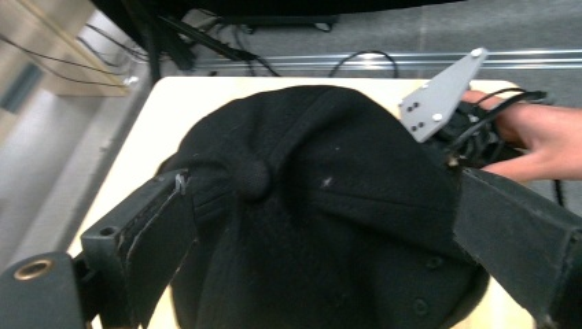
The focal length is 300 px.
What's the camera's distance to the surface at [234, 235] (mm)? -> 122mm.
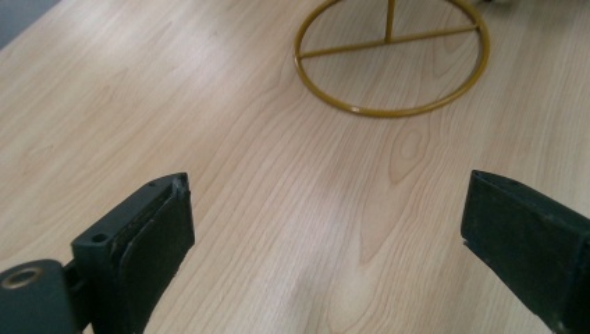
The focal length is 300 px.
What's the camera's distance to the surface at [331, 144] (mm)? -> 220mm.
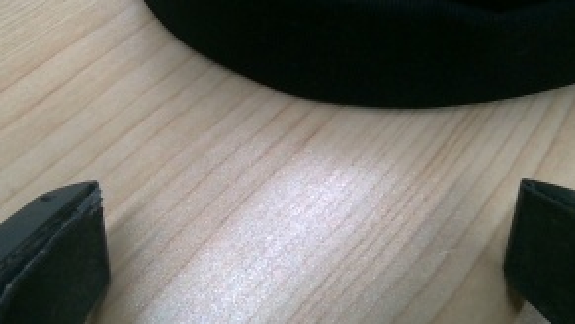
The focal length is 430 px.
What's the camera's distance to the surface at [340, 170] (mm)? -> 112mm.
